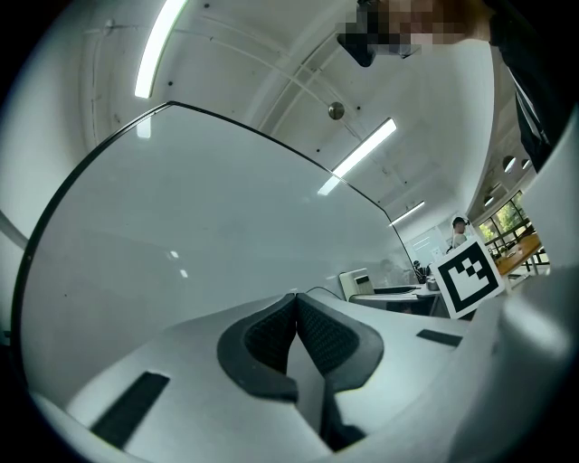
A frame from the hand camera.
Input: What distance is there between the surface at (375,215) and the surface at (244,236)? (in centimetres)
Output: 72.1 centimetres.
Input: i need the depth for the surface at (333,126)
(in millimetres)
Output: 2017 millimetres.
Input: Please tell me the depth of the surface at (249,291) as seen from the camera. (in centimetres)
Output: 14.8 centimetres.
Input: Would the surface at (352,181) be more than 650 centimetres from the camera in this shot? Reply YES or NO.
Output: NO.
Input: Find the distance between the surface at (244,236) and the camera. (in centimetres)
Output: 18.3 centimetres.
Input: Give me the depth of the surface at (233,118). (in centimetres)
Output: 161.9 centimetres.
